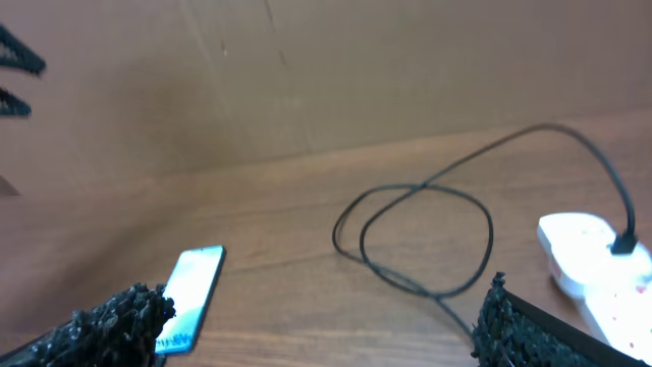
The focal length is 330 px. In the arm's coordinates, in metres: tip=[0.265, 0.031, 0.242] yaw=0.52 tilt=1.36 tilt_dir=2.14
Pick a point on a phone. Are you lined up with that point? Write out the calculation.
Phone: at (196, 273)
Going straight down, the gripper lands: below the image
Offset right in the image ≈ -0.246 m
Offset up in the image ≈ 0.238 m
Image right, in the arm's axes = (cos(yaw), sin(yaw)) = (cos(0.52), sin(0.52)) = (0.868, 0.497)
Image up, in the arm's axes = (-sin(yaw), cos(yaw)) = (-0.497, 0.868)
Move = offset right × image right + offset up × image up = -0.246 × (0.868, 0.497) + 0.238 × (-0.497, 0.868) = (-0.332, 0.084) m
New position = tip + move = (0.265, 0.031) + (-0.332, 0.084) = (-0.067, 0.115) m
Distance to move = √((-0.332)² + 0.084²) = 0.342 m
Lined up (within 0.02 m)? 0.342 ≥ 0.02, so no
